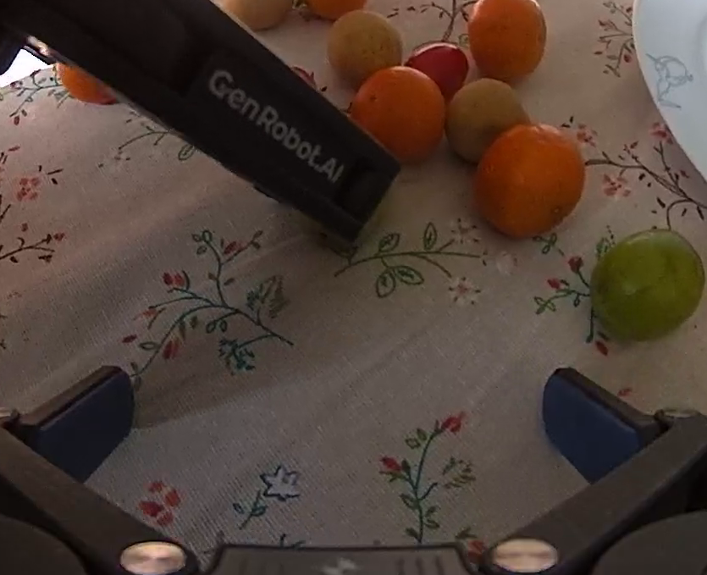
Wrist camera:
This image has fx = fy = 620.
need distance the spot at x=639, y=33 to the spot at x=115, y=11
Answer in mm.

about 204 millimeters

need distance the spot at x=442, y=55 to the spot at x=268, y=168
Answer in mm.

about 126 millimeters

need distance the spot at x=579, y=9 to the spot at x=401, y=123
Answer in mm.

about 125 millimeters

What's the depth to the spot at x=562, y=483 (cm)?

about 14.8 centimeters

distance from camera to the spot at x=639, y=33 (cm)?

about 21.1 centimeters

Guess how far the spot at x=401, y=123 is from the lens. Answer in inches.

about 7.2 inches

